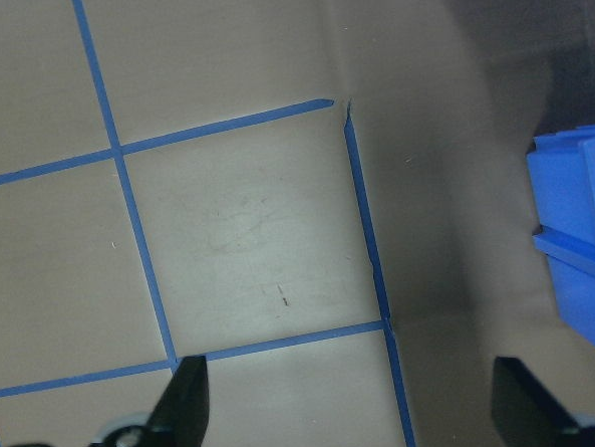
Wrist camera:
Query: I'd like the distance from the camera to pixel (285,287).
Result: It's 50.0 cm away.
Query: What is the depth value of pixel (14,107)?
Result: Estimated at 49.4 cm.
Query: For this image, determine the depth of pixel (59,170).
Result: Estimated at 50.1 cm.
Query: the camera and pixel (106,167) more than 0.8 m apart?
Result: Nope.
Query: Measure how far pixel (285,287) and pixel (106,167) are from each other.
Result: Around 22.9 cm, point to point.
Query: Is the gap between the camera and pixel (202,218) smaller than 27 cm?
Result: Nope.
